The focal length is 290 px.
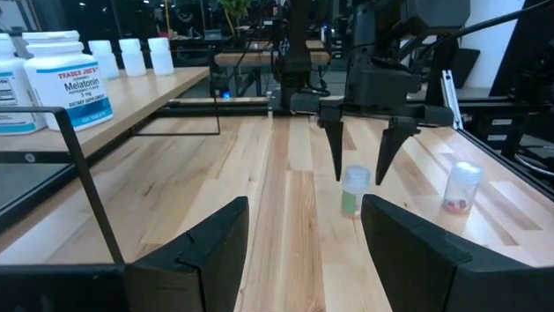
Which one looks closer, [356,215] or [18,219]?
[356,215]

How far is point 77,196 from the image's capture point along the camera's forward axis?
44.0 centimetres

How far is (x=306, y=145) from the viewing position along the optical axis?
582 millimetres

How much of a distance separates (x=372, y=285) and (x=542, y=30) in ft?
9.28

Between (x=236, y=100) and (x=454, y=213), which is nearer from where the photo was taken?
(x=454, y=213)

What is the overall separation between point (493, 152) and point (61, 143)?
0.64m

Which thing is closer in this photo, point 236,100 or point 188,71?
point 188,71

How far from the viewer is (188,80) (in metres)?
0.48

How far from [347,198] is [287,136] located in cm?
29.3

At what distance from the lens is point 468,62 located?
132.97 inches

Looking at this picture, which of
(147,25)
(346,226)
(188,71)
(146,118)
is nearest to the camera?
(346,226)

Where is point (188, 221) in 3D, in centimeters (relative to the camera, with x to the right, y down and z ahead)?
(-11.6, 8.7, 37.5)

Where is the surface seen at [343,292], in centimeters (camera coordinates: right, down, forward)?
(6.3, 13.1, 27.1)

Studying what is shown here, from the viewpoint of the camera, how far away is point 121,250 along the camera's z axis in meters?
0.33

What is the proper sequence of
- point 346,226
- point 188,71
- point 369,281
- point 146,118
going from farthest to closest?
point 146,118
point 188,71
point 346,226
point 369,281

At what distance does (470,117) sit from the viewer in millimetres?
710

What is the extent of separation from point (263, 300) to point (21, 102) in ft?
0.94

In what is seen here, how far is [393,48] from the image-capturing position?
1.037ft

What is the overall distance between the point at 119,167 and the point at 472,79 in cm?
405.8

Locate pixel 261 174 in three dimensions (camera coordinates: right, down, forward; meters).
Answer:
(-0.027, 0.031, 0.482)

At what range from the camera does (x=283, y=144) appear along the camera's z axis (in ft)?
1.92

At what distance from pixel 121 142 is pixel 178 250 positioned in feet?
2.15

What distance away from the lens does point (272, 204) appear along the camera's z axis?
1.328 feet
